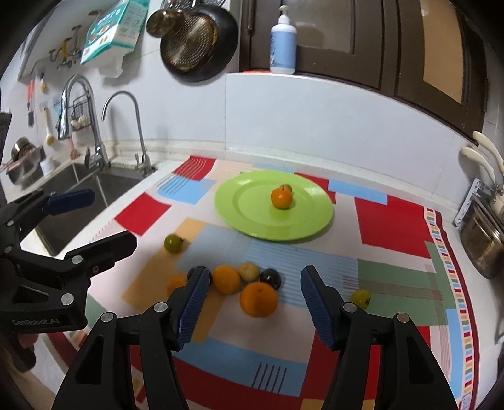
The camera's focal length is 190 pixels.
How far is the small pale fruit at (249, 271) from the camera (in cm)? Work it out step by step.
Physical span ≈ 2.4 cm
Opposite edges: (240, 276), (258, 267)
Apparent span = √((258 - 240)² + (276 - 267)²) = 20 px
Depth = focal length · physical span / apparent span = 190 · 2.4 / 20 = 22.8 cm
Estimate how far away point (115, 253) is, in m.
0.10
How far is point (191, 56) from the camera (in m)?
0.32
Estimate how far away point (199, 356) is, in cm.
15.7
